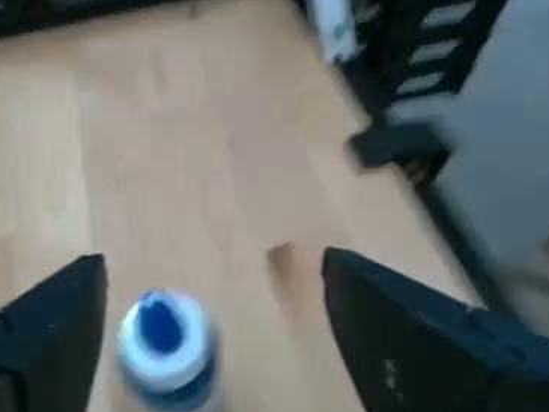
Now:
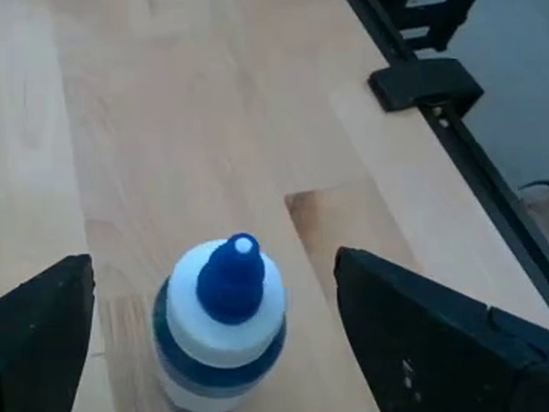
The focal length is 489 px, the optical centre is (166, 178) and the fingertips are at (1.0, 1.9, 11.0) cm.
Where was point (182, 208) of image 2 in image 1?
[177, 262]
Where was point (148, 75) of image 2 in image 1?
[153, 146]
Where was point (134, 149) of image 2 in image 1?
[138, 211]
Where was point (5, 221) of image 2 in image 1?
[33, 274]
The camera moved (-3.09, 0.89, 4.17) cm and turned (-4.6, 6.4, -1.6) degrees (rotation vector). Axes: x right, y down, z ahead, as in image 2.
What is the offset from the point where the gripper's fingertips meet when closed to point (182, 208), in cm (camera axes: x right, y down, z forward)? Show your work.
In image 1: (177, 262)
Lens distortion: small
Without the rotation = (177, 262) rotated by (4.6, -6.4, 1.6) degrees = (121, 222)
Shift in x = 121 − 182 = -61 px
Pixels from centre = 121 − 166 = -45 px
Depth = (focal length × move right − pixels from centre × move ahead) / shift = (489 × (-3.09) − (-45) × 4.17) / (-61) = (-1511.01 − (-187.65)) / (-61) = -1323.36 / (-61) = 21.7 cm
Right of the camera = (x − centre x) × depth / focal length = (182 − 166) × 21.7 / 489 = 0.7 cm
Down from the camera = (y − centre y) × depth / focal length = (208 − 178) × 21.7 / 489 = 1.3 cm
Offset = (right, down, depth) − fingertips = (0.7, 1.3, 21.7) − (1.0, 1.9, 11.0) = (-0.3, -0.6, 10.7) cm
Between the fingers? no
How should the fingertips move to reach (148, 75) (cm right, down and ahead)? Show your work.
In image 1: (153, 146)
Lens distortion: small
Without the rotation = (153, 146) rotated by (4.6, -6.4, 1.6) degrees = (99, 105)
Shift in x = 99 − 148 = -49 px
Pixels from centre = 99 − 166 = -67 px
Depth = (focal length × move right − pixels from centre × move ahead) / shift = (489 × (-3.09) − (-67) × 4.17) / (-49) = (-1511.01 − (-279.39)) / (-49) = -1231.62 / (-49) = 25.1 cm
Right of the camera = (x − centre x) × depth / focal length = (148 − 166) × 25.1 / 489 = -0.9 cm
Down from the camera = (y − centre y) × depth / focal length = (75 − 178) × 25.1 / 489 = -5.3 cm
Offset = (right, down, depth) − fingertips = (-0.9, -5.3, 25.1) − (1.0, 1.9, 11.0) = (-1.9, -7.2, 14.1) cm
Between the fingers? no
